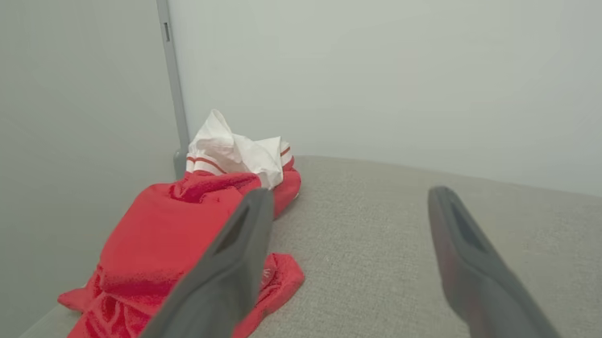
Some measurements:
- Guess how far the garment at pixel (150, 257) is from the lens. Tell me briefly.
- About 286 mm from the camera.
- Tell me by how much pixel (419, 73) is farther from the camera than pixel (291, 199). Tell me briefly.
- by 227 mm
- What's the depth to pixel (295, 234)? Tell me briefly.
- Depth: 395 mm.
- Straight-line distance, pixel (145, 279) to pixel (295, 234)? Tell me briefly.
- Best guess: 152 mm.
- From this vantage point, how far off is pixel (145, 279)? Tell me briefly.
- I'd estimate 278 mm.
